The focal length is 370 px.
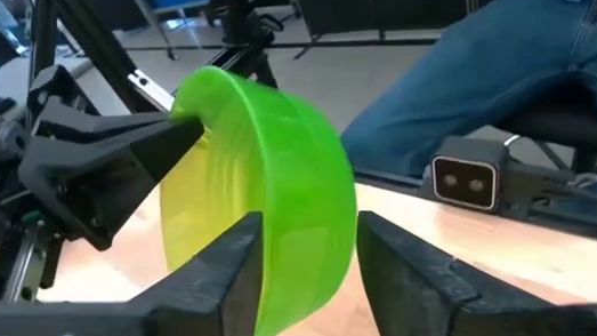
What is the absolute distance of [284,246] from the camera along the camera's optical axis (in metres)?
0.120

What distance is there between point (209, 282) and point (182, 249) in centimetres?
14.7

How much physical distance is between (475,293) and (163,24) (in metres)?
4.052

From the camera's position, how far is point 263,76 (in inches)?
26.29

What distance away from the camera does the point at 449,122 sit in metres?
0.713

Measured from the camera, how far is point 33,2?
15.68 inches

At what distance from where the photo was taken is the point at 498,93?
2.275ft

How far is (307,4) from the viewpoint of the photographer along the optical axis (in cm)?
245.7

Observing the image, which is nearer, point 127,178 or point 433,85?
point 127,178

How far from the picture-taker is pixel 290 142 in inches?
5.30

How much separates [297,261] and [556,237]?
8.69 inches

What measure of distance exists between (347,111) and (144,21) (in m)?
2.620

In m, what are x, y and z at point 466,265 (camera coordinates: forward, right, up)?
(0.073, 0.033, -0.019)

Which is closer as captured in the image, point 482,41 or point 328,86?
point 482,41

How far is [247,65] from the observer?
2.104 feet

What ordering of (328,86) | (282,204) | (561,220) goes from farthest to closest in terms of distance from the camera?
(328,86) > (561,220) > (282,204)

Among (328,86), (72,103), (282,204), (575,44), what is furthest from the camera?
(328,86)

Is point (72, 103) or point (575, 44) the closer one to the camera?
point (72, 103)

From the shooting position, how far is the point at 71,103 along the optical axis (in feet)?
0.793

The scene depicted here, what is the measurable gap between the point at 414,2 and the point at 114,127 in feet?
7.606

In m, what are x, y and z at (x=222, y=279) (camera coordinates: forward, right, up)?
(0.066, -0.014, -0.020)

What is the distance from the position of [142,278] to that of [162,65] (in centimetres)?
314.1

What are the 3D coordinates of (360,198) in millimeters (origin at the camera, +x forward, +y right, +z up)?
(340, 55, -28)
